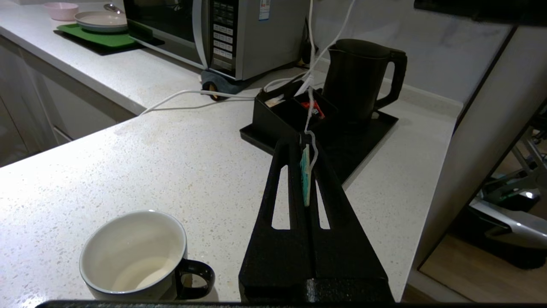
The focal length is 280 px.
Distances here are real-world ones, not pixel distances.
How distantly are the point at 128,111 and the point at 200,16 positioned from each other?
1.013ft

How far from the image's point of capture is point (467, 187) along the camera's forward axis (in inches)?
34.05

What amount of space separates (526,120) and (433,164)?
354 millimetres

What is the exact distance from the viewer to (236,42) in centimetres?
67.9

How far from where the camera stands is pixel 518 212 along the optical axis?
1379 millimetres

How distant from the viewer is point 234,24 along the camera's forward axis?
65.6 cm

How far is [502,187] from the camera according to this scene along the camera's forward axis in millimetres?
1474

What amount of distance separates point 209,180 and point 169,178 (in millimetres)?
68

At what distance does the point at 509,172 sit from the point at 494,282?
598mm

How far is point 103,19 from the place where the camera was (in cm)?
103.1

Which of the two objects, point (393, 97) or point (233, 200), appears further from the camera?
point (393, 97)

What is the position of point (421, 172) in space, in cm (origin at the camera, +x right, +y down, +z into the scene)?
(29.1, 3.5, 55.6)

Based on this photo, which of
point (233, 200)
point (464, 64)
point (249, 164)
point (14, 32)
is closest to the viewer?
point (233, 200)

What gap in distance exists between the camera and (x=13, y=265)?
1.064ft

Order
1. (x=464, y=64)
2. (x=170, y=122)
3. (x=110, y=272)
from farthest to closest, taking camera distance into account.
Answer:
(x=464, y=64) → (x=170, y=122) → (x=110, y=272)

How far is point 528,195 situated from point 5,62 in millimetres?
2581

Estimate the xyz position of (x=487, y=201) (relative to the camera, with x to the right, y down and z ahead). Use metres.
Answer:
(1.108, 0.246, 1.447)

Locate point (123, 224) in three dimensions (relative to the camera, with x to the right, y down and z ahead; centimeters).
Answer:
(-15.5, 7.1, 27.8)

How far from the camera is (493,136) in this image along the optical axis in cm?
76.3

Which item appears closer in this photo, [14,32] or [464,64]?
[464,64]

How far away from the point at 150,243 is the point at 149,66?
2.411ft

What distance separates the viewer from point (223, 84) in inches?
28.58

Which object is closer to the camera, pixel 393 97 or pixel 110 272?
pixel 110 272
